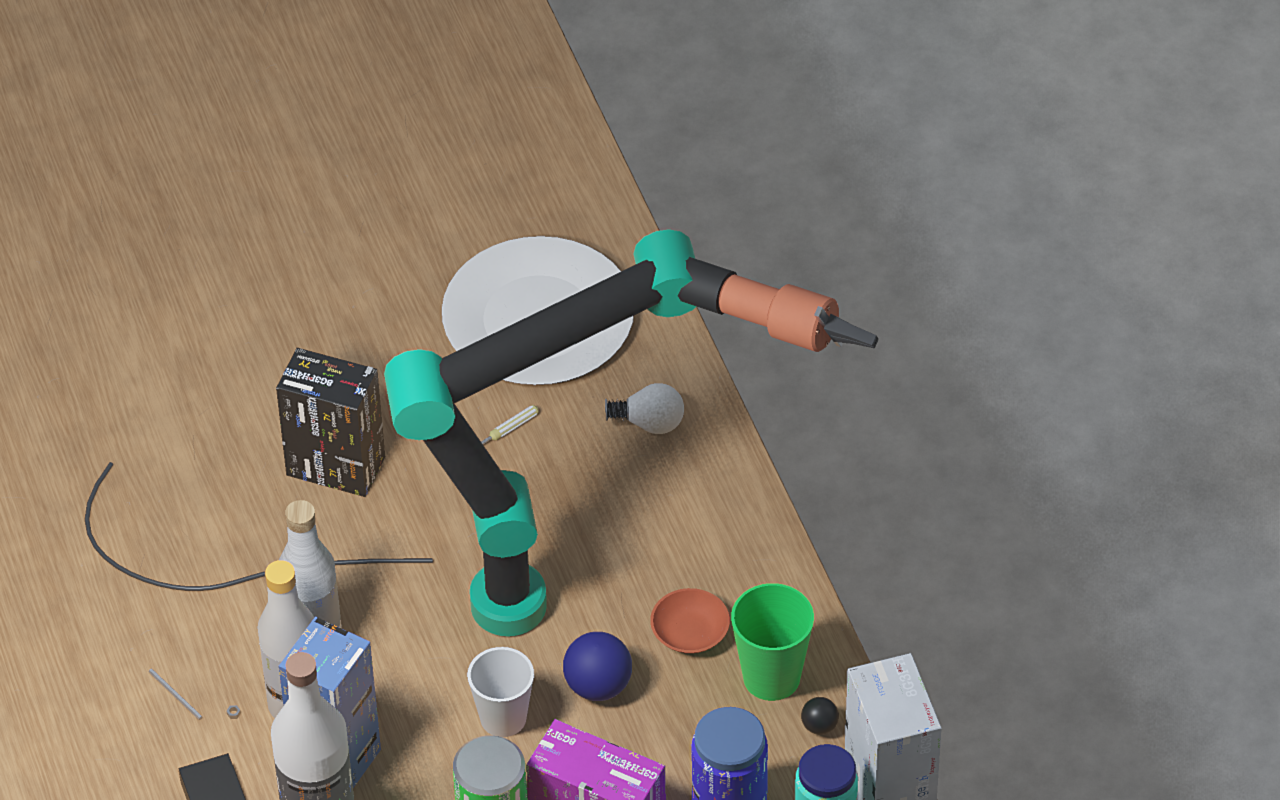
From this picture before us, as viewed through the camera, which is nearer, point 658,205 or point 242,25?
point 242,25

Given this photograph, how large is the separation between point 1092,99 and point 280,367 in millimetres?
1820

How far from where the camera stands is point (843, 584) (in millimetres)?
6157

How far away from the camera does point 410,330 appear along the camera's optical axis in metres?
5.28

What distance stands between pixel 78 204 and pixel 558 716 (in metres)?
0.91

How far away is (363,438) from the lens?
5.07 m

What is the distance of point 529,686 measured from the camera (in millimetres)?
4876

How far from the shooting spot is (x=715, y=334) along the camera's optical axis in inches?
252.96

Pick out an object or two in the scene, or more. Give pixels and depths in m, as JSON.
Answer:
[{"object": "cup", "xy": [501, 689], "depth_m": 4.948}, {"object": "bulb", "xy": [650, 408], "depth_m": 5.145}]

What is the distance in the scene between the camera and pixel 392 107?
5.49 metres

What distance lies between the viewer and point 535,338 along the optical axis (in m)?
4.78

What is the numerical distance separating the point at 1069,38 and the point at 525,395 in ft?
5.87

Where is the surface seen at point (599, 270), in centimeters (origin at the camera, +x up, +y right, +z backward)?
(14.7, -4.6, -531.5)

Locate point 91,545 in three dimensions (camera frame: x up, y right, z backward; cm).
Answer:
(-15.8, -59.6, -509.8)

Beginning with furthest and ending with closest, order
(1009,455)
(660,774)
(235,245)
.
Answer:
(1009,455) > (235,245) > (660,774)

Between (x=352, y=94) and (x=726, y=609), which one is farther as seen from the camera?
(x=352, y=94)

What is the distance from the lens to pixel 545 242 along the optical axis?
5339 mm

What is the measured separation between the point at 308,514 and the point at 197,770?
0.972 feet
